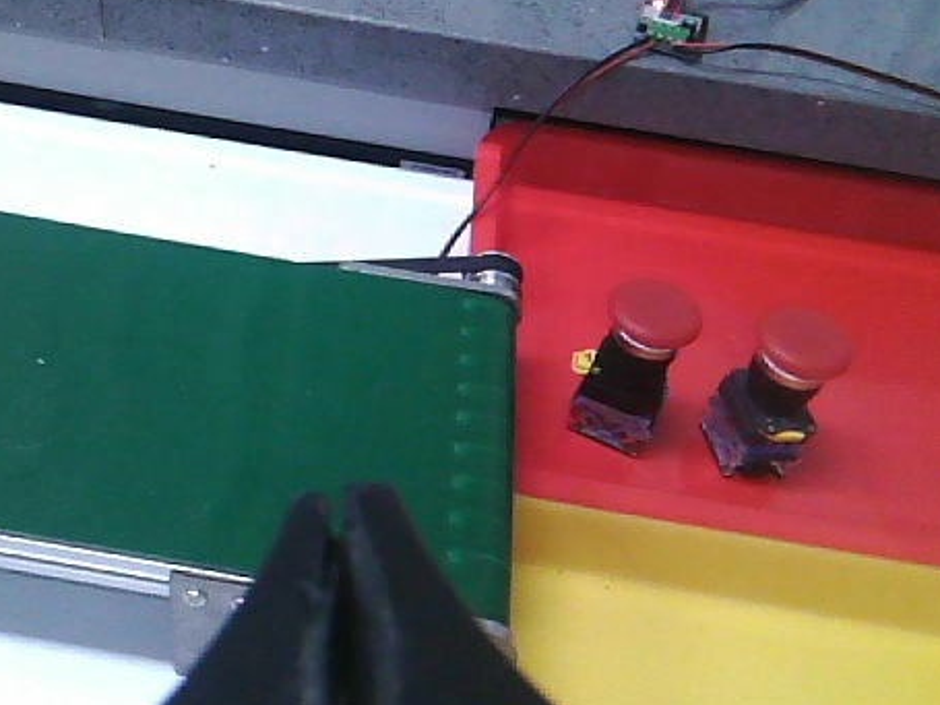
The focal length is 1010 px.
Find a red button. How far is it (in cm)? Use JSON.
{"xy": [653, 311], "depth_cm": 41.8}
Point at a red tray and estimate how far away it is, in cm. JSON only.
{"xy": [897, 480], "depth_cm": 46.3}
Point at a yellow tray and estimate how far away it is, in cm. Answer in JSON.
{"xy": [759, 672], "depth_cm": 39.1}
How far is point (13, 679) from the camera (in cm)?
37.0
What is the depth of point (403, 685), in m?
0.075
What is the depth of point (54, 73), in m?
0.596
